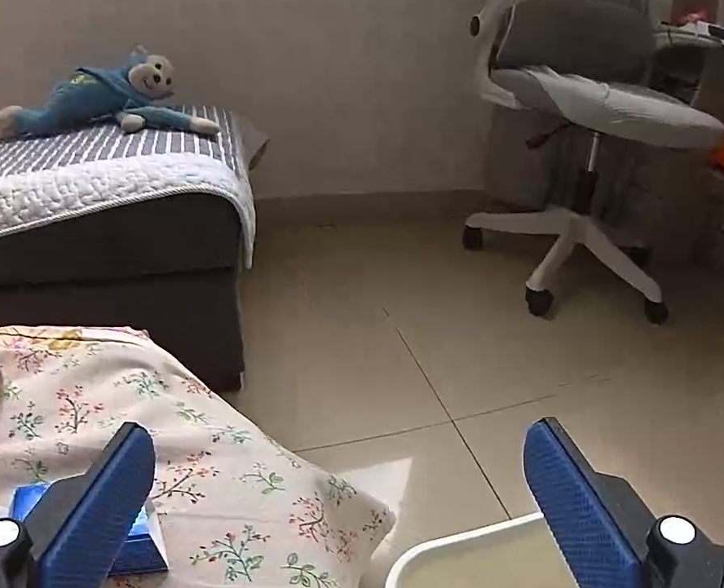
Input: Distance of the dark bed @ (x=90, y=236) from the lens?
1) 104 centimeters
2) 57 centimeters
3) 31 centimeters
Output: 2
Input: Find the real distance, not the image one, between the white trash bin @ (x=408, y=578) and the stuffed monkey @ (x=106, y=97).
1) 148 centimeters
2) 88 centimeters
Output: 2
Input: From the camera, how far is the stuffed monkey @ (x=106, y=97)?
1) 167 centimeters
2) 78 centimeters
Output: 2
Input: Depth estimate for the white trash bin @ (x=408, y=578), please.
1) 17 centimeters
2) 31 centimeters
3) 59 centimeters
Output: 2
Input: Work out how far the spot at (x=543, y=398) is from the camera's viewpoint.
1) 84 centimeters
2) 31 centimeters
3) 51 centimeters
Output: 1
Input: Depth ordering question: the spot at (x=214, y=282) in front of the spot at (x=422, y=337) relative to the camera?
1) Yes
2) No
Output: 1
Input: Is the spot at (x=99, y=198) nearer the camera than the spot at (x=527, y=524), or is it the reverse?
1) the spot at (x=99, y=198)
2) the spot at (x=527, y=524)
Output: 2
